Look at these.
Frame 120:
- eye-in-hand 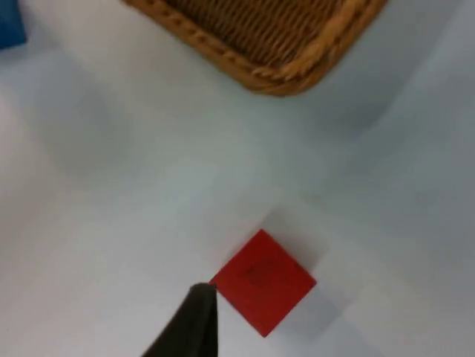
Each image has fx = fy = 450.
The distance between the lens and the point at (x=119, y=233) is 34cm.
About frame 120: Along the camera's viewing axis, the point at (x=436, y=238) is 33cm out.
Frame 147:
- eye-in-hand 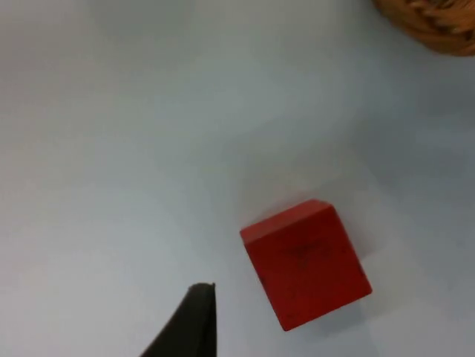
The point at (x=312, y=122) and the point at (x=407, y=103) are 6cm apart.
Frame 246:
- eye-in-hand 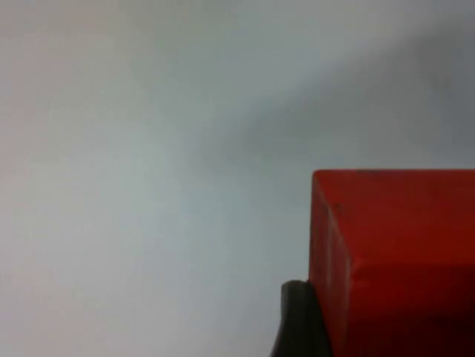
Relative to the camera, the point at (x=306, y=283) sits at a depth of 12cm.
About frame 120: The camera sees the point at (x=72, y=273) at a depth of 33cm.
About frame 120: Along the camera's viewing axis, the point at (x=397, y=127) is 34cm out.
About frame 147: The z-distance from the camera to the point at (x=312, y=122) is 26cm.
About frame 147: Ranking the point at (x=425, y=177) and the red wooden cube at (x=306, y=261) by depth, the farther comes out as the point at (x=425, y=177).
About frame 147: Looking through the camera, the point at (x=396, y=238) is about 27cm away.
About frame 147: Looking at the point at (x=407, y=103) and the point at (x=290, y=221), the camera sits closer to the point at (x=290, y=221).
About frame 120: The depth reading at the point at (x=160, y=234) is 34cm.
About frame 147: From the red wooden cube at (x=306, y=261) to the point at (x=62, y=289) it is 14cm.
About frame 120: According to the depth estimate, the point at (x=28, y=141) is 35cm from the camera.
